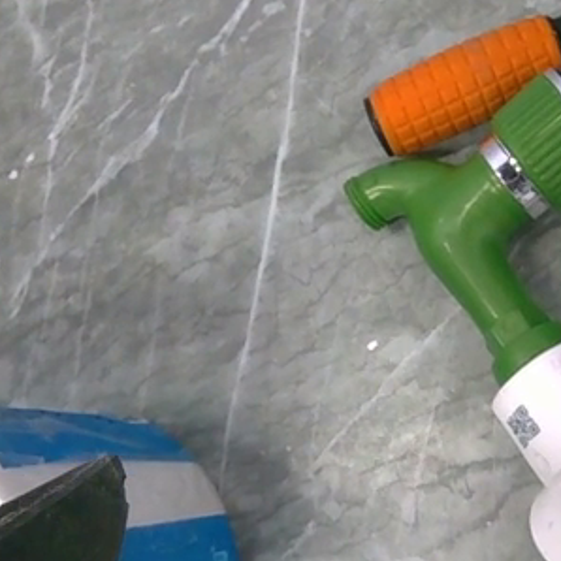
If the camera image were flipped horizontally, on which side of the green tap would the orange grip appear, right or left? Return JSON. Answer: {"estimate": "right"}
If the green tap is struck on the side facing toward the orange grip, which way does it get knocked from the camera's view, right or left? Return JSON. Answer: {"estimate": "right"}
